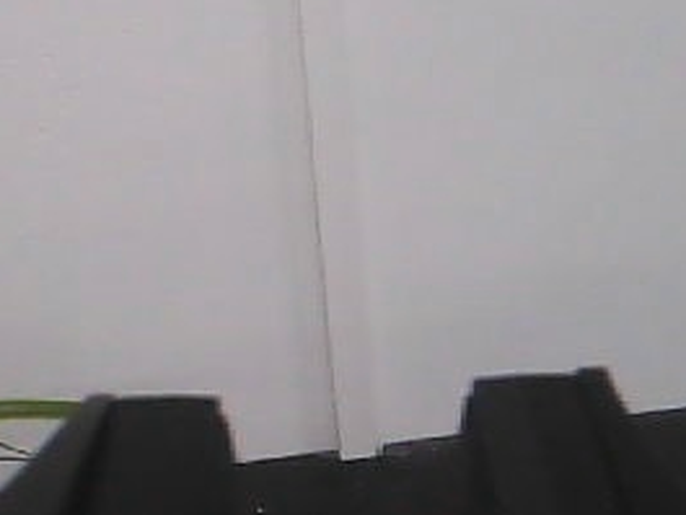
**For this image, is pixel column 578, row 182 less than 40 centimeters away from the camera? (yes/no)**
no

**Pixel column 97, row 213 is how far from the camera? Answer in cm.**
It's roughly 77.3 centimeters from the lens.

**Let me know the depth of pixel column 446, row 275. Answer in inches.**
The depth is 32.1 inches.

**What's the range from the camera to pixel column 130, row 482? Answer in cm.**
Roughly 10.5 centimeters from the viewpoint.

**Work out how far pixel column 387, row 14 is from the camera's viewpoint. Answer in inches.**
That's 29.4 inches.

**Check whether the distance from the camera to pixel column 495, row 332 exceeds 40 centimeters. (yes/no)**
yes

